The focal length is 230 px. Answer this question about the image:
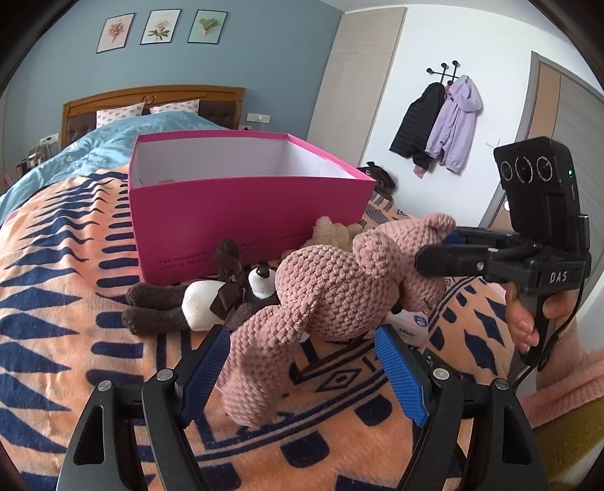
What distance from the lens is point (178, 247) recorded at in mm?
187

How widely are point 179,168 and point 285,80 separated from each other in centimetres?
223.9

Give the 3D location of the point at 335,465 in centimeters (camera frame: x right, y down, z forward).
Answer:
(2.2, 13.8, 11.6)

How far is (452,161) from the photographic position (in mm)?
1148

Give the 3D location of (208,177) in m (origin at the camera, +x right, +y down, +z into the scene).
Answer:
(-0.178, -0.166, 0.384)

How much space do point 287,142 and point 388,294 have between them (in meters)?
0.407

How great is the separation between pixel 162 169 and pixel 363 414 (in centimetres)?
43.5

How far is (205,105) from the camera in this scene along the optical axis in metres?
1.546

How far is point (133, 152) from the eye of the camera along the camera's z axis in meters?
0.192

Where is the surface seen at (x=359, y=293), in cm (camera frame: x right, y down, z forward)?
(2.9, 1.4, 11.9)

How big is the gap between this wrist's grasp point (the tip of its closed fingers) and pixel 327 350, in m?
0.082

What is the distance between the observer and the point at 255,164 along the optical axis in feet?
1.396

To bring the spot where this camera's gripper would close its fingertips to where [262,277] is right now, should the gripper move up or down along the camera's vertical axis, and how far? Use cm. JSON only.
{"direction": "up", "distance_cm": 2.7}

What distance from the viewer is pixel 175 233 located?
17.7cm

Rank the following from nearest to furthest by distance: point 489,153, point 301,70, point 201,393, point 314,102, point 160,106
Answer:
point 201,393
point 489,153
point 160,106
point 301,70
point 314,102

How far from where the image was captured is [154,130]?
110.0cm

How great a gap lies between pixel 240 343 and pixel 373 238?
89 mm

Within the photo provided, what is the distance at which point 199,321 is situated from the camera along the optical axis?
6.30 inches

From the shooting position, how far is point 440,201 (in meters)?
1.377

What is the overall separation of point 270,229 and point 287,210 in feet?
0.088

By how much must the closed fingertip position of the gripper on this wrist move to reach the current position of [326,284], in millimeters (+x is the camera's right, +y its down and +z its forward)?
(12, -26, -12)

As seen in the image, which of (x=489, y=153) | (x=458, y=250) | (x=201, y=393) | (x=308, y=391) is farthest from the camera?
(x=489, y=153)

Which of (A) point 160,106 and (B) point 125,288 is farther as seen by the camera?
(A) point 160,106

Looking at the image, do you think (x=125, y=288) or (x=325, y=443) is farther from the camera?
(x=125, y=288)

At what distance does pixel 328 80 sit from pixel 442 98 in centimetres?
133.6

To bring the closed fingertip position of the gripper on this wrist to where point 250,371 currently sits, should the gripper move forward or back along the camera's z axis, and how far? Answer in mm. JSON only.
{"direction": "back", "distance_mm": 20}

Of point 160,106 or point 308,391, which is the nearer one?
point 308,391
